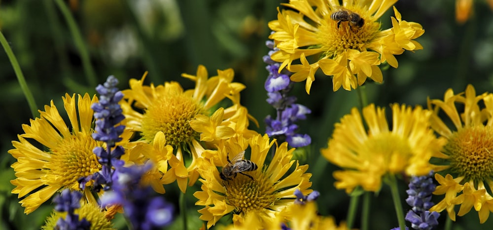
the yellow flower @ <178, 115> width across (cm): 4.6
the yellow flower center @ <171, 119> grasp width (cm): 2.5
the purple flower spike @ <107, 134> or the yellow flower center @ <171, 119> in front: purple flower spike
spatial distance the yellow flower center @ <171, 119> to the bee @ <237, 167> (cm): 4.5
